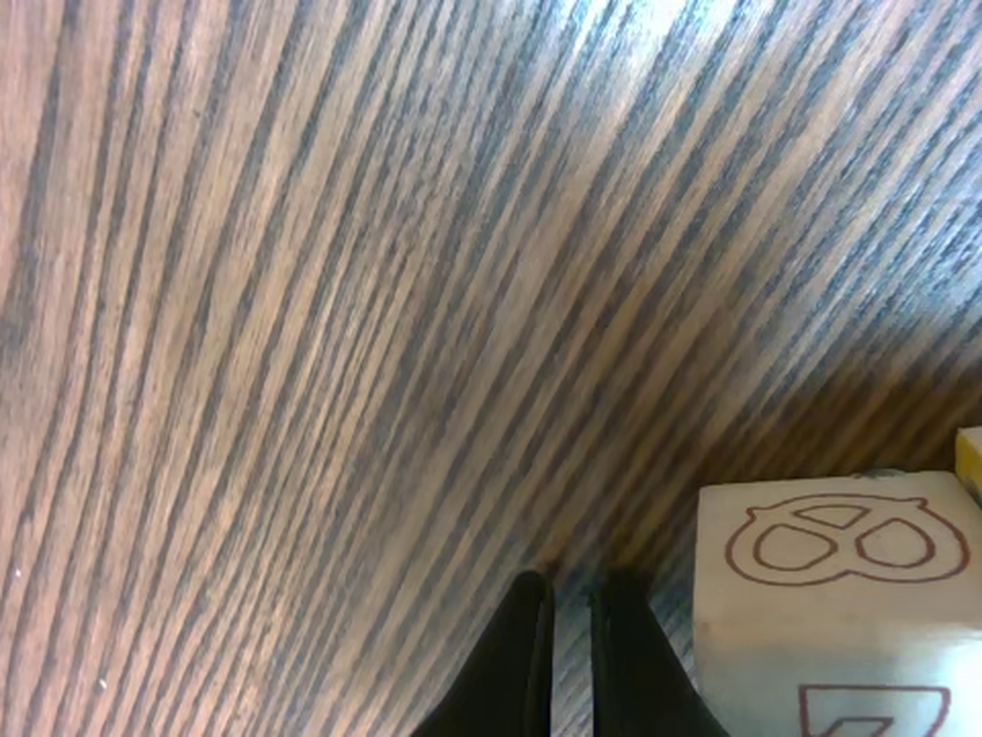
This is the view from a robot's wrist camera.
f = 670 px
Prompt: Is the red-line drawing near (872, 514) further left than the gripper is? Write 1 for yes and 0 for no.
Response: 0

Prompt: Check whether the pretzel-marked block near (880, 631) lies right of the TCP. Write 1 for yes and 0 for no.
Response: 1

